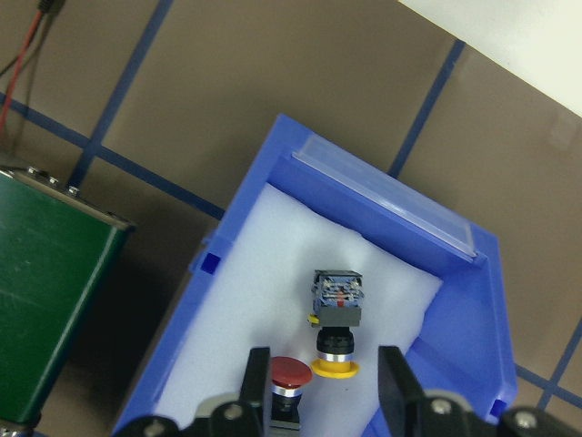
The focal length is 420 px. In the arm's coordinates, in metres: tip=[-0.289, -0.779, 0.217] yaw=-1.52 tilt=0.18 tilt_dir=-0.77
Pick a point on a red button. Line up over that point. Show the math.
Red button: pixel (289, 373)
Spot straight below the gripper: (278, 293)
Offset right in the picture ≈ 0.006 m
Offset up in the picture ≈ -0.059 m
Picture right, in the arm's axes = (cos(yaw), sin(yaw)) = (cos(-1.52), sin(-1.52)) = (0.051, -0.999)
Picture up, in the arm's axes = (-sin(yaw), cos(yaw)) = (0.999, 0.051)
Move = offset right * picture right + offset up * picture up = 0.006 * (0.051, -0.999) + (-0.059) * (0.999, 0.051) = (-0.059, -0.009) m
Target = tip + move = (-0.289, -0.779) + (-0.059, -0.009) = (-0.348, -0.788) m
Length of the move = sqrt((-0.059)^2 + (-0.009)^2) = 0.060 m
Lined up before moving (within 0.02 m)? 0.060 >= 0.02, so no
